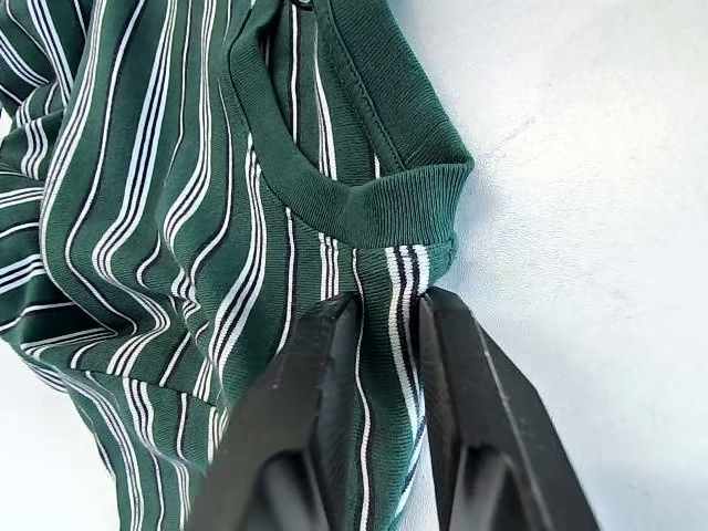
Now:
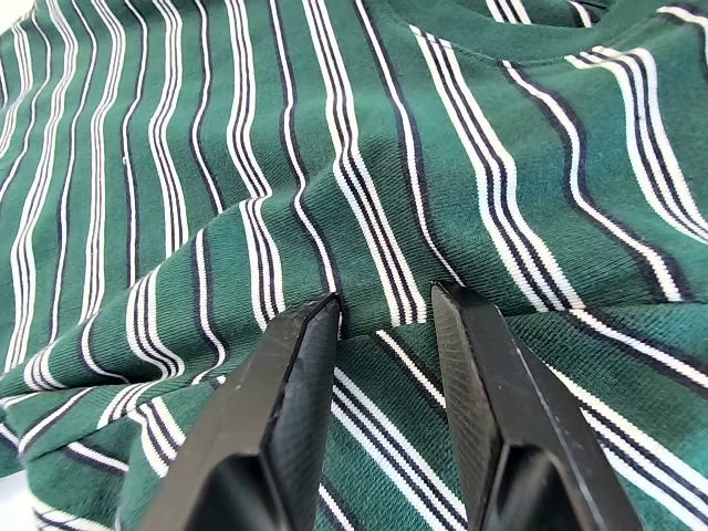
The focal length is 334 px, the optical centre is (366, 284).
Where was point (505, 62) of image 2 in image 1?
moved
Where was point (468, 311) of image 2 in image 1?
on the gripper
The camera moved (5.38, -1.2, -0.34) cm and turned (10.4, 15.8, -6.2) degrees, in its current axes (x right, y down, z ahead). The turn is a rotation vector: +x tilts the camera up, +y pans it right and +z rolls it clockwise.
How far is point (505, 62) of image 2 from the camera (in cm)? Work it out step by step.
Match in image 1: it moved, so can't triangulate
Depth ≈ 11.1 cm
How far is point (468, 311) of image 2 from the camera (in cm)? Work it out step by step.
Match in image 1: it moves with the camera, so can't triangulate
Depth ≈ 7.6 cm
